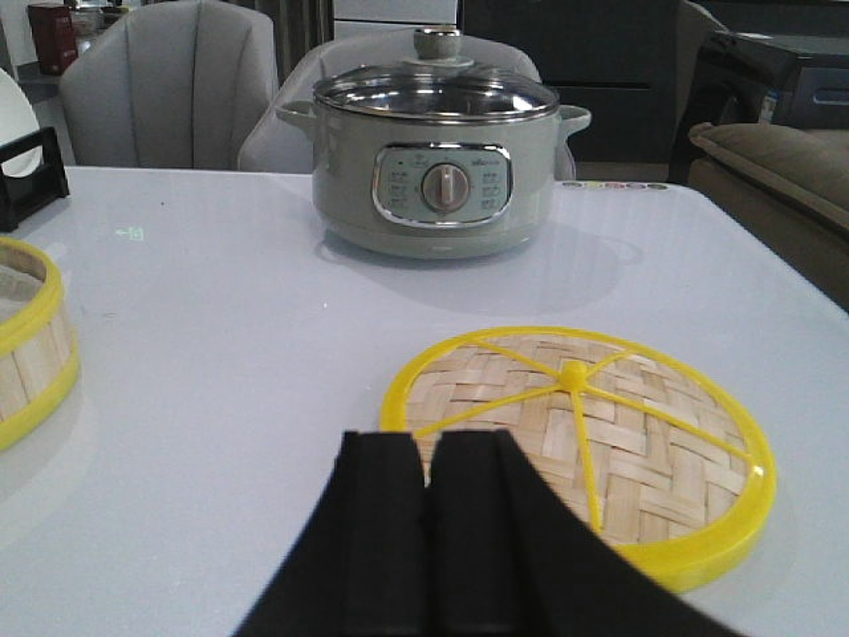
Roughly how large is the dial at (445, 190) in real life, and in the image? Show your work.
True size ≈ 4.1 cm
Endpoints: (445, 163), (445, 212)
Apparent size = 212 − 163 = 49 px
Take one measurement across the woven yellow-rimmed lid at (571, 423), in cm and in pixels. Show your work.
True size ≈ 21.7 cm
Endpoints: (425, 351), (764, 520)
Apparent size = √((764 − 425)² + (520 − 351)²) = 379 px
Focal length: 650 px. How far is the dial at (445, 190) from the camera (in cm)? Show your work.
Distance = focal length × true size ÷ apparent size = 650 × 4.1 ÷ 49 = 54.4 cm
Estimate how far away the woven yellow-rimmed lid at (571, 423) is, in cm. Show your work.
Distance = focal length × true size ÷ apparent size = 650 × 21.7 ÷ 379 = 37.2 cm
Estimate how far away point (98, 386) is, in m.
0.432
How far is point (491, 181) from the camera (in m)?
0.561
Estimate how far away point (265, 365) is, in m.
0.460
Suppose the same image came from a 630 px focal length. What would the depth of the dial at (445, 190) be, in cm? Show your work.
Distance = focal length × true size ÷ apparent size = 630 × 4.1 ÷ 49 = 52.7 cm
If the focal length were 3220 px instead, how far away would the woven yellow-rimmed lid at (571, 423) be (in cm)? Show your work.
Distance = focal length × true size ÷ apparent size = 3220 × 21.7 ÷ 379 = 184.4 cm
